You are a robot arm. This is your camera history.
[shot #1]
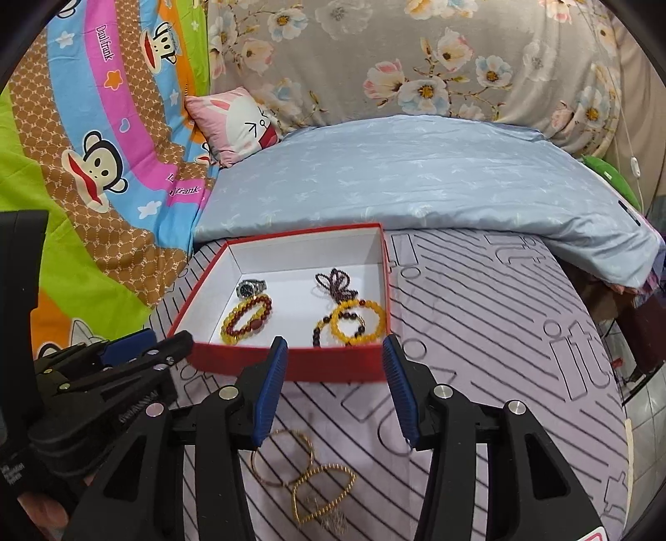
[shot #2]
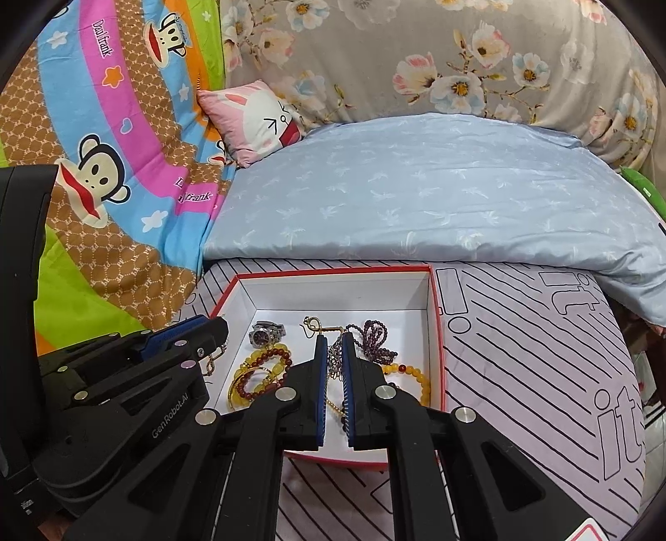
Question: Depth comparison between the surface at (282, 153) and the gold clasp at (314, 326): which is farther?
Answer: The surface at (282, 153).

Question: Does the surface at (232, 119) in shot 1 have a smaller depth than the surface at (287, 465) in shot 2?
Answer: No.

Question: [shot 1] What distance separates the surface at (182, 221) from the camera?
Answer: 49.2 centimetres.

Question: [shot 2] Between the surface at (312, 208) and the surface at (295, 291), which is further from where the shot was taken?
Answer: The surface at (312, 208).

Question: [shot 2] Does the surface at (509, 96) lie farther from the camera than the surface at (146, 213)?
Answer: Yes.

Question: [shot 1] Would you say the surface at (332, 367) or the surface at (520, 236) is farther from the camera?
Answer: The surface at (520, 236).

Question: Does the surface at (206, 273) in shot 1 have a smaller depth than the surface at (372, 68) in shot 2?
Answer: Yes.

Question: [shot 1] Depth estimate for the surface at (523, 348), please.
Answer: 21.5 centimetres.

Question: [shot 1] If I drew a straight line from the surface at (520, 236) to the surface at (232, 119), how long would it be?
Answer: 98.1 centimetres.

